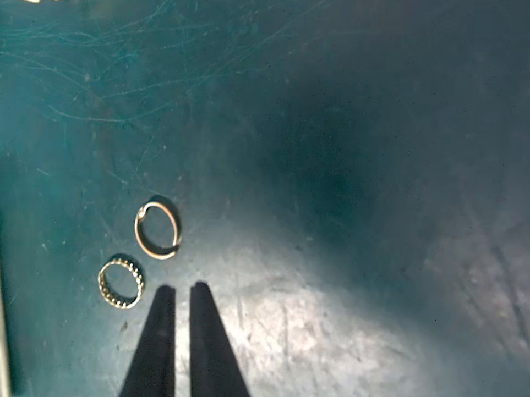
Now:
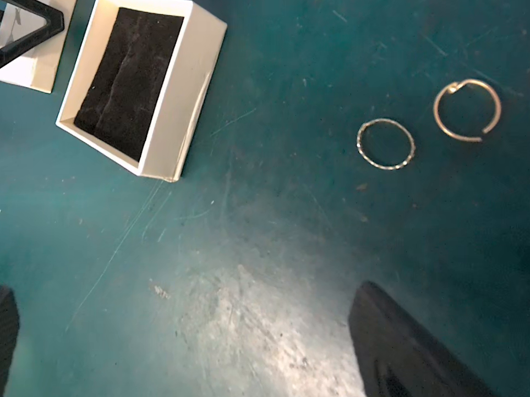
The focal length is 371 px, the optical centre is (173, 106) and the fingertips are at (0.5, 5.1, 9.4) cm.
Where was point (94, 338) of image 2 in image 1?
out of view
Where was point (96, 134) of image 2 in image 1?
out of view
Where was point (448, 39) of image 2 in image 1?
[123, 169]
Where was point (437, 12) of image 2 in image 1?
[107, 147]
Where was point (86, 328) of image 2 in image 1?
out of view
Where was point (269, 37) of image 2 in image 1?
[0, 213]
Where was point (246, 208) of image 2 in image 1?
[52, 395]
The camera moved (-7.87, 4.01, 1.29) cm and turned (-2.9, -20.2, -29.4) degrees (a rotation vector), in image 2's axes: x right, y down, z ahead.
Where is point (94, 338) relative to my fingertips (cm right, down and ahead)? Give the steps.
Same point in image 1: out of view, so can't triangulate
Depth by eye ≈ 21.8 cm
Right of the camera ≈ -4.7 cm
Down from the camera ≈ 12.8 cm
Offset = (right, down, depth) - fingertips = (-4.7, 12.8, 21.8) - (0.5, 5.1, 9.4) = (-5.2, 7.7, 12.4) cm
Between the fingers? no
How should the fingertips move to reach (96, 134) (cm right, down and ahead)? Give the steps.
Same point in image 1: out of view, so can't triangulate
Depth by eye ≈ 22.7 cm
Right of the camera = (x - centre x) * depth / focal length = (96 - 173) * 22.7 / 371 = -4.7 cm
Down from the camera = (y - centre y) * depth / focal length = (134 - 106) * 22.7 / 371 = 1.7 cm
Offset = (right, down, depth) - fingertips = (-4.7, 1.7, 22.7) - (0.5, 5.1, 9.4) = (-5.2, -3.4, 13.3) cm
Between the fingers? no
